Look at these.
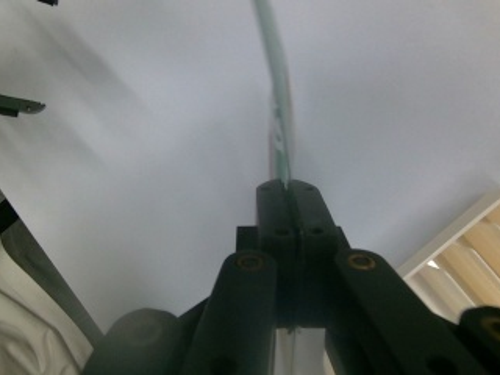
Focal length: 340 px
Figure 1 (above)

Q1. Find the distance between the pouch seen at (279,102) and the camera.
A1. 31.5cm.

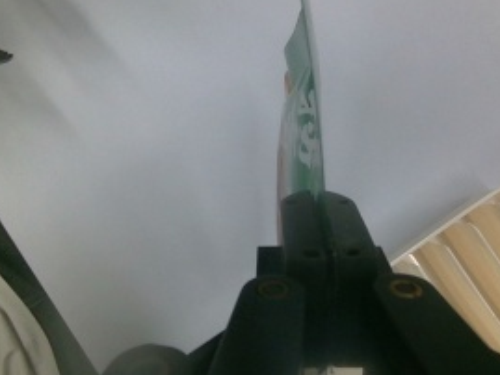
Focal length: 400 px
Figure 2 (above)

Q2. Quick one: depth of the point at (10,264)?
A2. 47.9cm.

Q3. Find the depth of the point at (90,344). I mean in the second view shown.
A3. 36.0cm.

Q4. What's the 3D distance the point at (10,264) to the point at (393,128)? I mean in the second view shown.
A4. 44.4cm.

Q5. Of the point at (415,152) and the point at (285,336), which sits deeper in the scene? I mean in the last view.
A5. The point at (415,152).

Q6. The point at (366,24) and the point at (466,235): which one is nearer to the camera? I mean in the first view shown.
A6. The point at (466,235).

